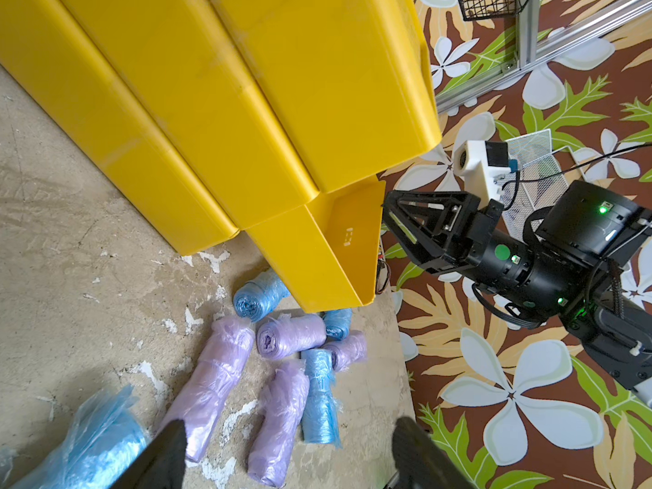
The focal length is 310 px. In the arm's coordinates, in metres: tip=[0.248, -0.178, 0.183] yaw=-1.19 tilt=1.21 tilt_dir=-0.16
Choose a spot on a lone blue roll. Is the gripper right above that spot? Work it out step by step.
Lone blue roll: pixel (49, 482)
Going straight down, the gripper lands at: (89, 433)
Gap right in the picture ≈ -0.013 m
Gap up in the picture ≈ -0.021 m
Picture right, in the arm's axes = (cos(yaw), sin(yaw)) = (cos(-1.19), sin(-1.19)) = (0.372, -0.928)
Picture up, in the arm's axes = (-sin(yaw), cos(yaw)) = (0.928, 0.372)
Move = gap right * picture right + gap up * picture up = -0.013 * (0.372, -0.928) + (-0.021) * (0.928, 0.372) = (-0.024, 0.004) m
Goal = tip + move = (0.248, -0.178) + (-0.024, 0.004) = (0.224, -0.174) m
Distance to move = sqrt((-0.024)^2 + 0.004^2) = 0.024 m
Lined up (within 0.02 m)? 0.024 >= 0.02, so no
